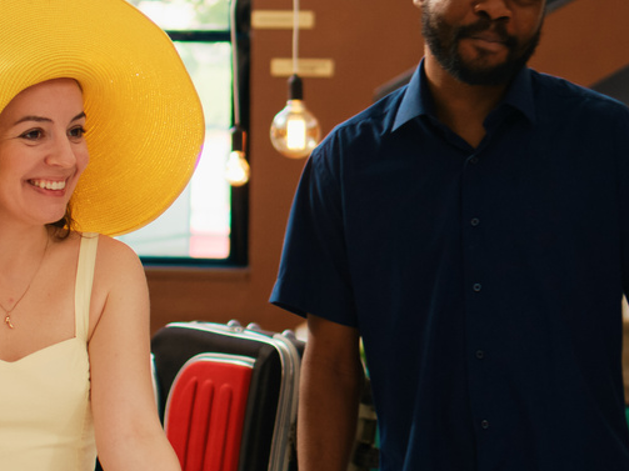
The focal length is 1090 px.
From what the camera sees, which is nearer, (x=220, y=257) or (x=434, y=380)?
(x=434, y=380)

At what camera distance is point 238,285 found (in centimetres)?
554

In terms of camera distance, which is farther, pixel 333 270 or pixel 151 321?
pixel 151 321

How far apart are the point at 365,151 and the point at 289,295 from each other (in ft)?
0.80

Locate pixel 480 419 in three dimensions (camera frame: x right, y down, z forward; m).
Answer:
(0.23, 0.25, 1.50)

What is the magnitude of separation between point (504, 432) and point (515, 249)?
25 cm

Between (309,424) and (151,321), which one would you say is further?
(151,321)

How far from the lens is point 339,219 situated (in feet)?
5.37

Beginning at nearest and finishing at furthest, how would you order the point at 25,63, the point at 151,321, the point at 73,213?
the point at 25,63
the point at 73,213
the point at 151,321

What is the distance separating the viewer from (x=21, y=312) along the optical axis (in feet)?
4.89

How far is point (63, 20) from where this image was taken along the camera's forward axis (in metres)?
1.48

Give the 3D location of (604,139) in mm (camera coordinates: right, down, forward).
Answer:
(411, -136, 1540)

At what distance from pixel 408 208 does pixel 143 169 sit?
16.4 inches

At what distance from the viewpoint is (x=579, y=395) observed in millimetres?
1476

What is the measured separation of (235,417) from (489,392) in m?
0.90

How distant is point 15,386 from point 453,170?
67cm

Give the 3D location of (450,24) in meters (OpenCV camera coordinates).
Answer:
(0.19, -0.30, 1.54)

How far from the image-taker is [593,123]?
61.0 inches

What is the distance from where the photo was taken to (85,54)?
59.5 inches

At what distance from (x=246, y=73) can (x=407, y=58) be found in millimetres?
812

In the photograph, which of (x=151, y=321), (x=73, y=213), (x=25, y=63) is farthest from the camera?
(x=151, y=321)

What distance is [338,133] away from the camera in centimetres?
168

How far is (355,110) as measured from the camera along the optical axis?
544 cm
